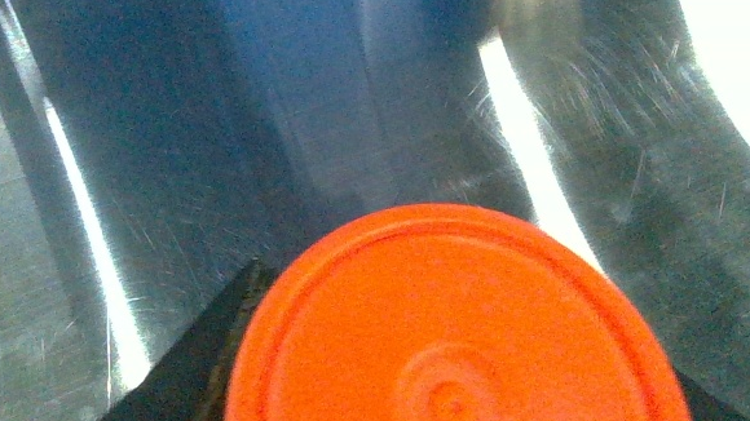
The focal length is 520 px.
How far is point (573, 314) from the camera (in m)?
0.064
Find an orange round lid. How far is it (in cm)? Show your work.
Pixel: (436, 331)
Edges: (247, 331), (649, 331)
Size in pixels = 649 - 247 = 402 px
Physical size ≈ 4.9 cm
Depth = focal length × physical size / size in pixels = 520 × 4.9 / 402 = 6.3 cm
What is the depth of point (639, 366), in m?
0.060
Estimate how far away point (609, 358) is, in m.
0.062
